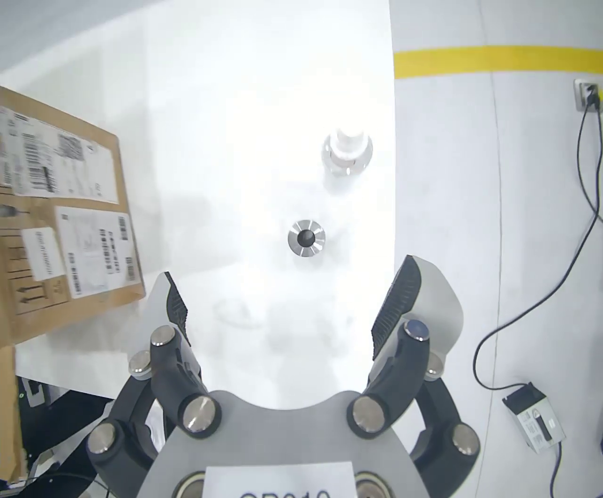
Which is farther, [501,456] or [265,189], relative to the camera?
[501,456]

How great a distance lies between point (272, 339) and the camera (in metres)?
0.31

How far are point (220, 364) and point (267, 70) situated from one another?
395 millimetres

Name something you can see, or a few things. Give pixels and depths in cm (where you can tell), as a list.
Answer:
- cable [532,308]
- small white bottle [346,151]: 15.3 cm
- small adapter [534,418]: 72.9 cm

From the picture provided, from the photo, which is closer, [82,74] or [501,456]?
[82,74]

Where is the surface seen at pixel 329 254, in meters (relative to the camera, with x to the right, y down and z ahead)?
(0.038, 0.007, 0.281)

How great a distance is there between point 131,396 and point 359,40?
362mm

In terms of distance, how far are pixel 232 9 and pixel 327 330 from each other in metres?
0.43

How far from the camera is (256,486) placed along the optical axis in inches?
2.00

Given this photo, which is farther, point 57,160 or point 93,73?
point 93,73

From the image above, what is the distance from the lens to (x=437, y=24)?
0.74 meters

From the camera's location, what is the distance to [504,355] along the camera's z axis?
77.9cm

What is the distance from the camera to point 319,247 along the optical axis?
241 mm

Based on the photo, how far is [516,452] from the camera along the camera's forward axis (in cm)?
80.6

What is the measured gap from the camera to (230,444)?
5.6 centimetres

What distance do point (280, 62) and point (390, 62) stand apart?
0.424 feet

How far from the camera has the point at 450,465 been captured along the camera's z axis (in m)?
0.06

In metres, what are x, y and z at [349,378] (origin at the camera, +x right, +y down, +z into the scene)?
(0.066, 0.167, 0.297)
